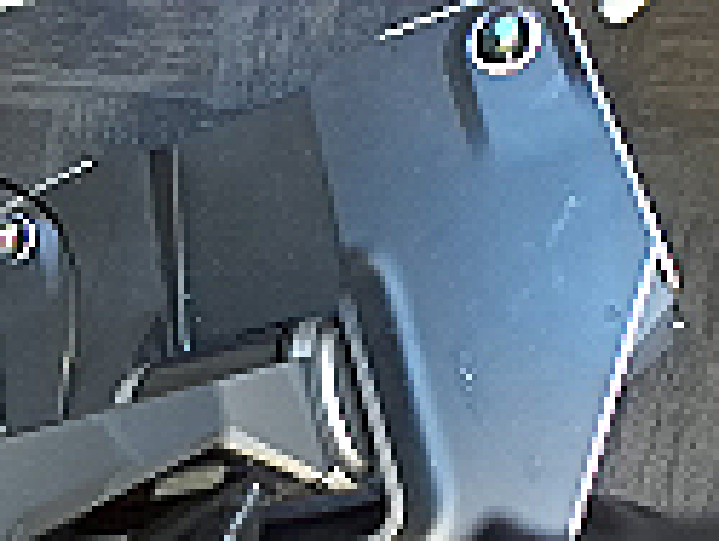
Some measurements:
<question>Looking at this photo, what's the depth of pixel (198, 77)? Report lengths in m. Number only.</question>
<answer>0.813</answer>
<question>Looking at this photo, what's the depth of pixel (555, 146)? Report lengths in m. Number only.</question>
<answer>0.397</answer>
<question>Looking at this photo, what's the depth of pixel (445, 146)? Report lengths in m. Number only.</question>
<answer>0.425</answer>
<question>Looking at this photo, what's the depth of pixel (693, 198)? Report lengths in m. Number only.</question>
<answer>0.612</answer>
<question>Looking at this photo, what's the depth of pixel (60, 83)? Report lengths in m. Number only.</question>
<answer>0.886</answer>
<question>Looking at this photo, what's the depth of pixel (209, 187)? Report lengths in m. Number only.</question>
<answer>0.528</answer>
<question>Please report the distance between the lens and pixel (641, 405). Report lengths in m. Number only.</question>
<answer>0.611</answer>
